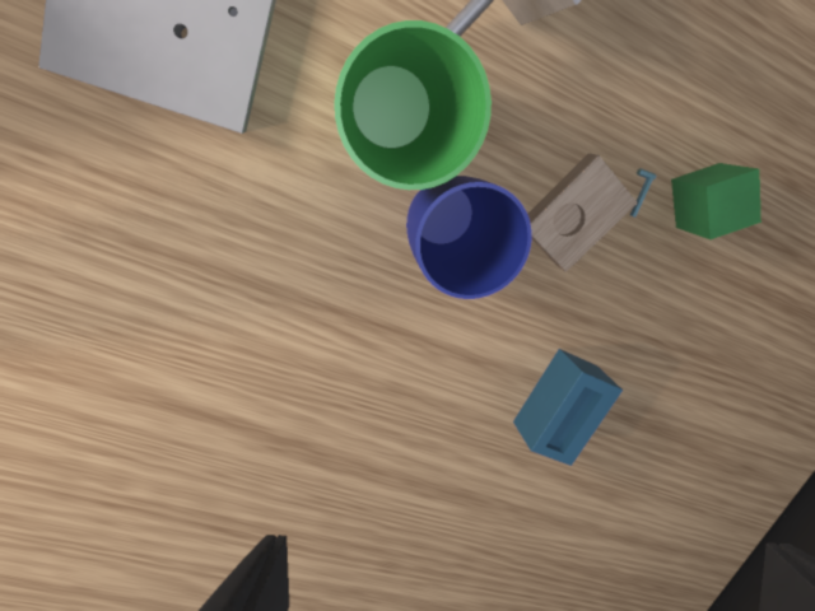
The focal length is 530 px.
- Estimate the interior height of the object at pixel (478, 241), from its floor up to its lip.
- roughly 0.084 meters
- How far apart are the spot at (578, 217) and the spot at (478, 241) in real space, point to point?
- roughly 0.086 meters
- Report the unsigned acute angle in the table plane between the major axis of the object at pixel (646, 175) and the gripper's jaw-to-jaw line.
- roughly 71 degrees
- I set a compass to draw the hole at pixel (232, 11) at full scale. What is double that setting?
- roughly 0.006 meters
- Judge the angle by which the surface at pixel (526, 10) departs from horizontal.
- roughly 90 degrees
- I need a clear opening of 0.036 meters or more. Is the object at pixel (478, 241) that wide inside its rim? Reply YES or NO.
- YES
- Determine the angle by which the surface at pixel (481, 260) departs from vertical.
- roughly 6 degrees
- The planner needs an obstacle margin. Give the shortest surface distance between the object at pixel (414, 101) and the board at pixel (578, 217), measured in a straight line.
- roughly 0.096 meters
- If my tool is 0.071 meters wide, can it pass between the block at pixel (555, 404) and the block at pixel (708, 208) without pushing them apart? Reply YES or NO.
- YES
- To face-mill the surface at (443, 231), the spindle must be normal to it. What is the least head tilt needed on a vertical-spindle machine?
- roughly 0 degrees
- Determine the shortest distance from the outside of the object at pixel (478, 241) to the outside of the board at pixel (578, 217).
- roughly 0.033 meters
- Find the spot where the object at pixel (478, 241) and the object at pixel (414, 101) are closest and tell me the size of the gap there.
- roughly 0.006 meters
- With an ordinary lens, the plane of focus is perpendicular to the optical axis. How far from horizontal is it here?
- roughly 23 degrees
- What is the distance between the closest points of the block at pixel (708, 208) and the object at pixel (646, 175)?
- roughly 0.016 meters
